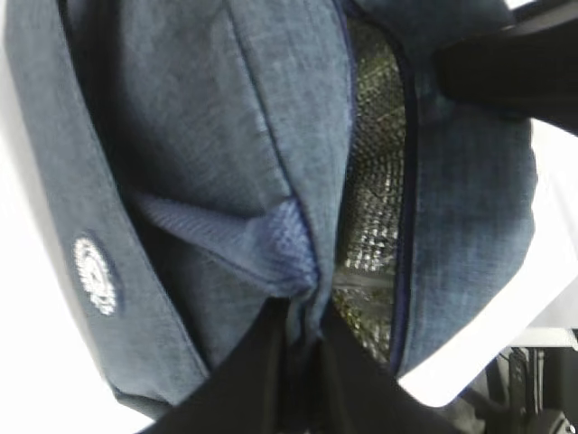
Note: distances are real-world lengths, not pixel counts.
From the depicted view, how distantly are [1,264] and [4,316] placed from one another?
0.025m

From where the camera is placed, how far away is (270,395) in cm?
7.1

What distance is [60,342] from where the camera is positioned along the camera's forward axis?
22.4 cm

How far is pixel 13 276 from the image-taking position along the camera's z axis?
0.712 ft

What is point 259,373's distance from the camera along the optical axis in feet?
0.256

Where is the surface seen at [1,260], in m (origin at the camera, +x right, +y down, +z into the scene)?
(-0.138, 0.028, 0.215)

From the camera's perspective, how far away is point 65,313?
22.7 centimetres

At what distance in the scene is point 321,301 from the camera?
94 mm

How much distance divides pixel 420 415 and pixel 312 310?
0.102 ft

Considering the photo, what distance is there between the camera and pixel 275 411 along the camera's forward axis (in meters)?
0.069

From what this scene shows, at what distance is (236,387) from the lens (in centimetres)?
7.3

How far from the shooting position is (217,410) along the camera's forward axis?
0.067m

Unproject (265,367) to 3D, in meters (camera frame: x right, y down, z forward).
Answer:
(-0.004, 0.030, 0.080)

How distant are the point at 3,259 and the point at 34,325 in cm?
3.5

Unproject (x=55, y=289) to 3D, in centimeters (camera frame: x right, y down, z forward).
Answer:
(-11.8, 4.4, 22.6)
